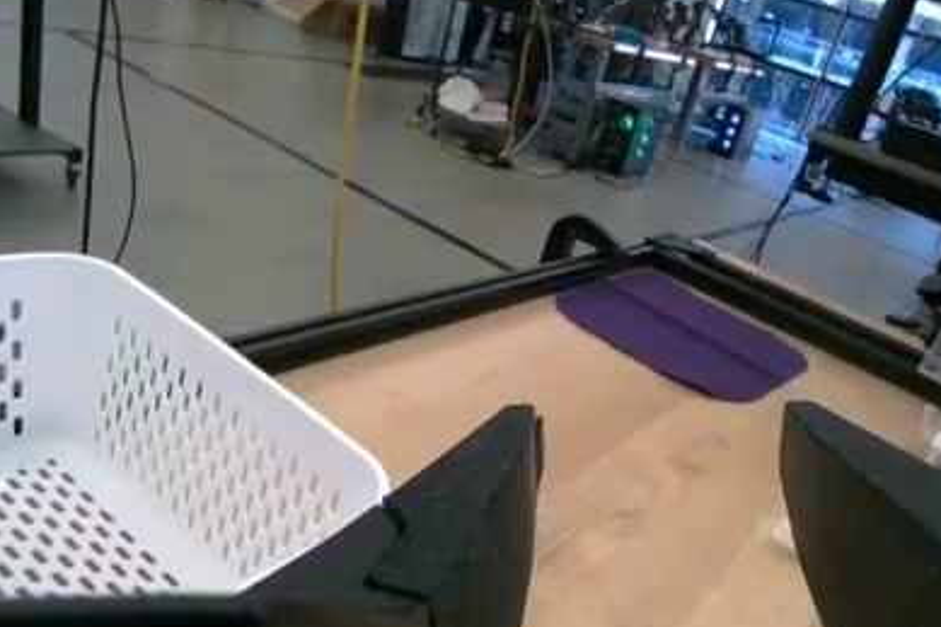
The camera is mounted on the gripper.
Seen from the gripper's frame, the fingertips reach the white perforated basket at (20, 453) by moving 243 millimeters left, 116 millimeters down and 181 millimeters forward.
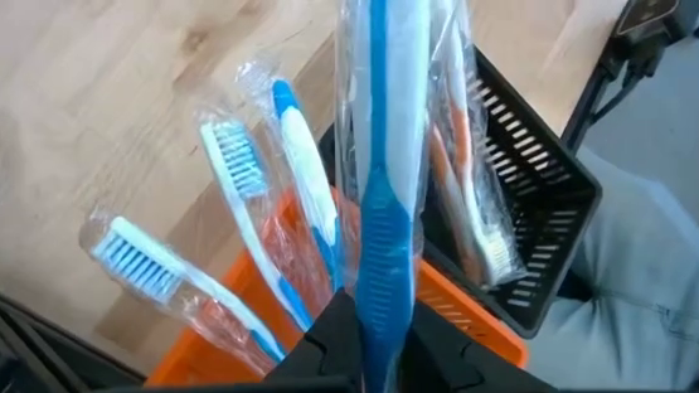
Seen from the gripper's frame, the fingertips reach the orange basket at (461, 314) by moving 52 millimeters right, 54 millimeters down and 82 millimeters forward.
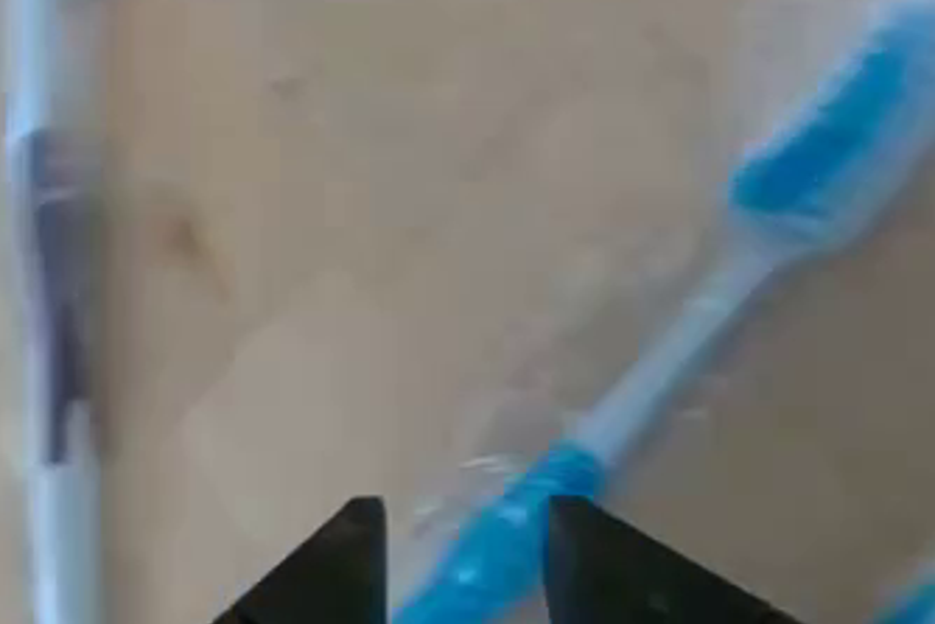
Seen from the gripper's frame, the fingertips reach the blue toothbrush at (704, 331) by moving 30 millimeters right, 22 millimeters up and 11 millimeters forward.
